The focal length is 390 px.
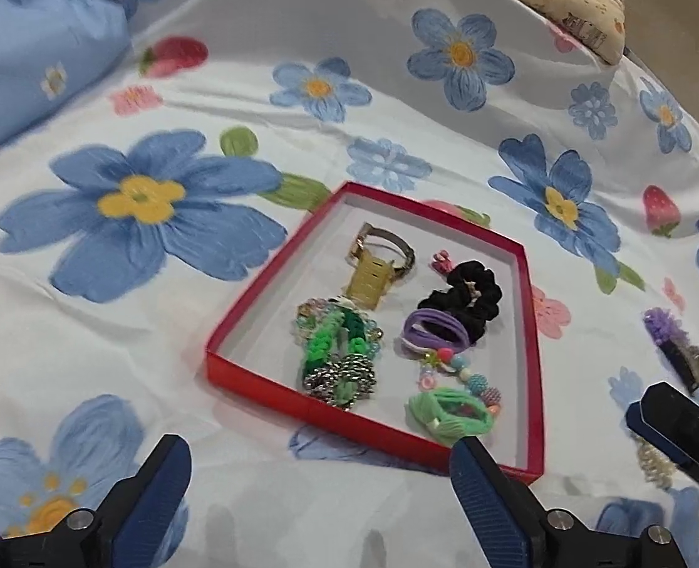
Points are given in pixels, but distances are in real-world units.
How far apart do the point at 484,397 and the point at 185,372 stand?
197mm

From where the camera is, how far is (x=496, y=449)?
22.1 cm

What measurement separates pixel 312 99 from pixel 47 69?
1.246ft

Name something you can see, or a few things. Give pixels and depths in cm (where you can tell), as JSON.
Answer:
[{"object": "black scrunchie", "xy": [463, 296], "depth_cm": 32.0}, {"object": "purple clip", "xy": [677, 341]}, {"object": "red tray", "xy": [275, 296], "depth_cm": 28.3}, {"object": "purple hair tie", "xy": [433, 330]}, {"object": "green hair tie", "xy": [448, 418]}, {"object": "watch", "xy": [389, 245], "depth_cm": 37.7}]

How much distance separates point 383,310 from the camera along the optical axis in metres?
0.306

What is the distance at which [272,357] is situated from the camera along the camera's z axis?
24.2 centimetres

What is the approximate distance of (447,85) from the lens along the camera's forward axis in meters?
0.527

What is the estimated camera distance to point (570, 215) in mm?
570

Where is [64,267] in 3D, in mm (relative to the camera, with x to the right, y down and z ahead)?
(-215, -21, 237)

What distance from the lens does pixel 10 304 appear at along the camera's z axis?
0.190 metres

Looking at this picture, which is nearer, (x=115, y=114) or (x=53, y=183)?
(x=53, y=183)

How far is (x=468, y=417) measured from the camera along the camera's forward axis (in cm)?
22.0

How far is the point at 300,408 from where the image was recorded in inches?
7.89

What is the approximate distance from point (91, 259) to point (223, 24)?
1.474ft

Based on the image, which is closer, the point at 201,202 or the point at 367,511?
the point at 367,511

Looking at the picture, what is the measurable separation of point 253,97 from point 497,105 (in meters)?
0.370

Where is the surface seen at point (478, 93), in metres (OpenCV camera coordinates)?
(0.203, -0.302, 0.531)

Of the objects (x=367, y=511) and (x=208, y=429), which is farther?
(x=208, y=429)
